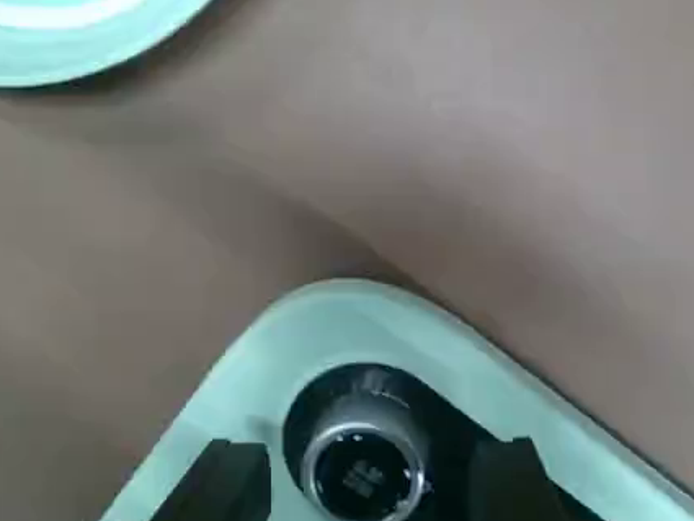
estimated depth of the surface at x=585, y=36: 0.21 metres
estimated depth of the black panel at x=441, y=438: 0.18 metres
estimated depth of the surface at x=299, y=476: 0.19 metres
